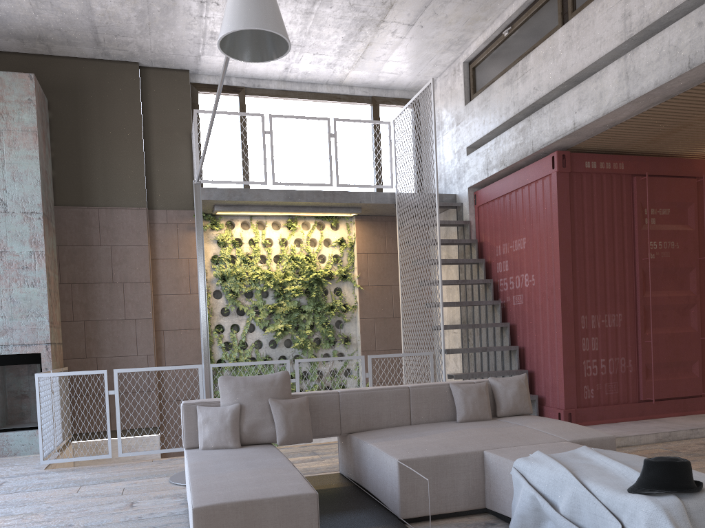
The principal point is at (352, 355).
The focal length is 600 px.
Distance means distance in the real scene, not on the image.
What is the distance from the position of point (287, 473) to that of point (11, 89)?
6.33 m

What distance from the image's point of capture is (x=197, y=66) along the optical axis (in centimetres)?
847

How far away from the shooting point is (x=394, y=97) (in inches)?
377

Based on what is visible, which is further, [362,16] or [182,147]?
[182,147]

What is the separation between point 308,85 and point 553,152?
162 inches

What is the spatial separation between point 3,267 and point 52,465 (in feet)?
7.96

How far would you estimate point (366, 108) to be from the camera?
9470mm

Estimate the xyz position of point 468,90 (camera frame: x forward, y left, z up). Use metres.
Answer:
(8.46, -1.62, 3.71)

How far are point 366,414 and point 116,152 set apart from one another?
5.63m

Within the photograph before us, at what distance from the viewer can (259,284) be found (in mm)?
8990

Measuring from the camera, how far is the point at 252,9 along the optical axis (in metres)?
3.49

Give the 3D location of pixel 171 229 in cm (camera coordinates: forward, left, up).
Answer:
(851, 256, 177)

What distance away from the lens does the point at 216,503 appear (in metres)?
3.08

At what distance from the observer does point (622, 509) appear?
279cm

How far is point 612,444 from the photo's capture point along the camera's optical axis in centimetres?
434

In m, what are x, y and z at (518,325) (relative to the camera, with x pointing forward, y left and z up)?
(7.63, -2.10, 0.37)

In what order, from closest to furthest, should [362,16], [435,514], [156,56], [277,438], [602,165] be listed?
[435,514] → [277,438] → [602,165] → [362,16] → [156,56]

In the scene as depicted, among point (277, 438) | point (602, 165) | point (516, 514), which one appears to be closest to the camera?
point (516, 514)

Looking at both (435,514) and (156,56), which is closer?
(435,514)

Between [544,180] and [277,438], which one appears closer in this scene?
[277,438]

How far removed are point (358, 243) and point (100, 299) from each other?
3779 millimetres

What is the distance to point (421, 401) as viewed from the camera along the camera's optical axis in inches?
203

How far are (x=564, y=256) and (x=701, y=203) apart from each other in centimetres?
209
